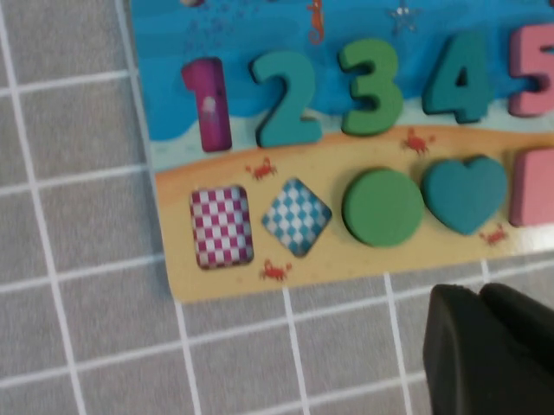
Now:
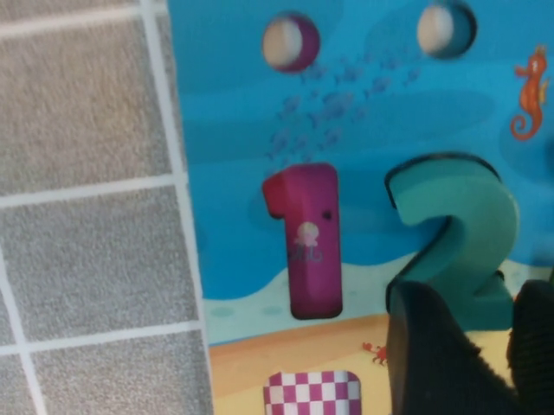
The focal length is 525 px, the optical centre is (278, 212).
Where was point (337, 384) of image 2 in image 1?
[233, 193]
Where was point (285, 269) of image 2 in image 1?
[197, 121]
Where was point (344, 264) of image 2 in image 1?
[230, 116]
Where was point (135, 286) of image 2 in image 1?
[107, 141]
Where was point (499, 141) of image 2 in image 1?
[305, 44]
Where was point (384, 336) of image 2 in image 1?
[257, 161]
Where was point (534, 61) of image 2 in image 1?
[315, 2]
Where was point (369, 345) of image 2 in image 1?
[249, 167]
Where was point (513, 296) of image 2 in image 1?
[324, 132]
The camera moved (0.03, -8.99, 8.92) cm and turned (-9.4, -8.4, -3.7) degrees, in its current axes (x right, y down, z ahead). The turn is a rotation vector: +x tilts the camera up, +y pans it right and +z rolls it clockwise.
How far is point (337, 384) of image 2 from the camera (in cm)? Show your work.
Same point in image 1: (233, 193)
Lens distortion: small
Corrected for the turn = (233, 193) rotated by (9.4, 8.4, 3.7) degrees = (314, 105)
Disparity in y = 105 - 384 = -279 px
Pixels from centre = 105 - 212 = -107 px
Depth = (focal length * move down - pixels from centre * move ahead) / disparity = (525 * (-8.99) - (-107) * 8.92) / (-279) = (-4719.75 - (-954.44)) / (-279) = -3765.31 / (-279) = 13.5 cm
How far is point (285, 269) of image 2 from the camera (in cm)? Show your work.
Same point in image 1: (197, 121)
Lens distortion: small
Corrected for the turn = (197, 121) rotated by (9.4, 8.4, 3.7) degrees = (282, 28)
Disparity in y = 28 - 269 = -241 px
Pixels from centre = 28 - 212 = -184 px
Depth = (focal length * move down - pixels from centre * move ahead) / disparity = (525 * (-8.99) - (-184) * 8.92) / (-241) = (-4719.75 - (-1641.28)) / (-241) = -3078.47 / (-241) = 12.8 cm
